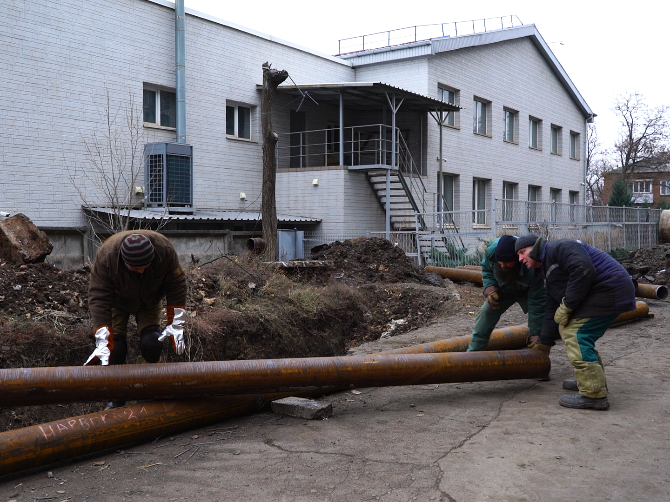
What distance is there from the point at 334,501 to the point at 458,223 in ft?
50.8

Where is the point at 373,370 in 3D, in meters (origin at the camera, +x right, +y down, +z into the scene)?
(0.30, 0.92, 4.99)

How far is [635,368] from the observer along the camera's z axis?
21.1ft

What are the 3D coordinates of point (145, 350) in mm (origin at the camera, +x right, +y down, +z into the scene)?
(-1450, 765, 4911)

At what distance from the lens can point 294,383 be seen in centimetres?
476

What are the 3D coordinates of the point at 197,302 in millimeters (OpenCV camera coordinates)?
(-1688, 629, 7849)

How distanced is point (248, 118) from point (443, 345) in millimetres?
12148

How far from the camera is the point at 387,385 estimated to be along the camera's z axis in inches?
202

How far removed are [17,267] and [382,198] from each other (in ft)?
38.3

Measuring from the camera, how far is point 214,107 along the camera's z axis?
50.9 ft

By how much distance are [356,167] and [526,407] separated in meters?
11.9

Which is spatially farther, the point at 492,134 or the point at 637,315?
the point at 492,134

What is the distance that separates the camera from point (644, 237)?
77.1ft

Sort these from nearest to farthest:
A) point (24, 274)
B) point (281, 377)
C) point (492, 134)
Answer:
point (281, 377) → point (24, 274) → point (492, 134)

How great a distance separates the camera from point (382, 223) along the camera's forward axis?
1801cm

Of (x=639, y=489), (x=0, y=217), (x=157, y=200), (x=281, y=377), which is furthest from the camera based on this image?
(x=157, y=200)

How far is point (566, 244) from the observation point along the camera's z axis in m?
5.07

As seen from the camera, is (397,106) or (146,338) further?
(397,106)

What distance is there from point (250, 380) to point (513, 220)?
11322 millimetres

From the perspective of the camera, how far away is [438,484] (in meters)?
3.60

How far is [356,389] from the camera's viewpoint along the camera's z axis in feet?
19.0

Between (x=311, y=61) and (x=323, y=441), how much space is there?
614 inches

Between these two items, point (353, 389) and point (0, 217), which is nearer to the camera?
point (353, 389)
